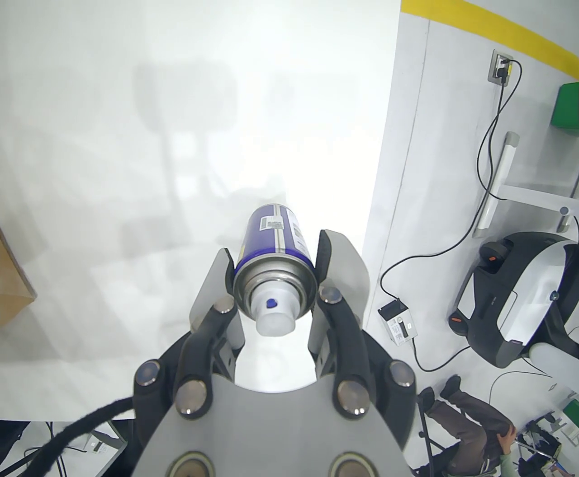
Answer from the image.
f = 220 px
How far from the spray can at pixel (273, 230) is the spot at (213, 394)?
3 inches
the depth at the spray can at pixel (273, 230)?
5 inches
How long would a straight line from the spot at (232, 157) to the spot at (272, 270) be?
5 inches
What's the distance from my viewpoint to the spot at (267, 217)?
5 inches
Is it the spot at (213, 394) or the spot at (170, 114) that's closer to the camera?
the spot at (213, 394)
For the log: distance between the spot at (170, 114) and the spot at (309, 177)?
5 inches
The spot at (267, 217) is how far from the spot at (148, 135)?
5 inches
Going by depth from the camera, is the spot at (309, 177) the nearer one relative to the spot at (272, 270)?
no
